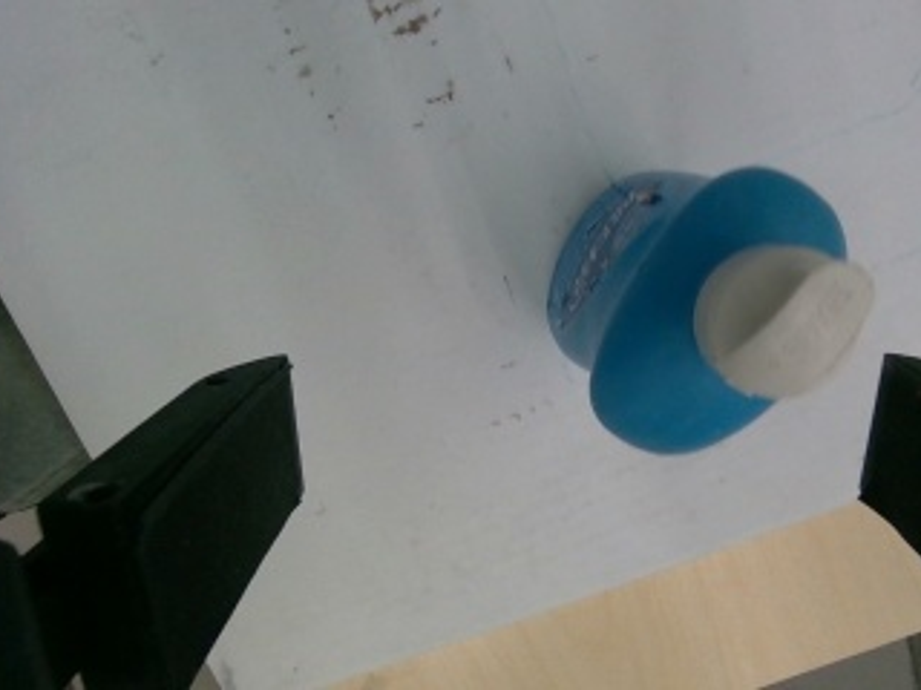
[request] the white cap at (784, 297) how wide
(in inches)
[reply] Roughly 1.2 inches.
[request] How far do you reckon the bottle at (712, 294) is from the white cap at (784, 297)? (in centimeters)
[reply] Roughly 1.7 centimeters.
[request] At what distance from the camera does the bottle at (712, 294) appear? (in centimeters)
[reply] Roughly 13.6 centimeters.
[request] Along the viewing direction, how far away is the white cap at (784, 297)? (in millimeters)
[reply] Roughly 123 millimeters.
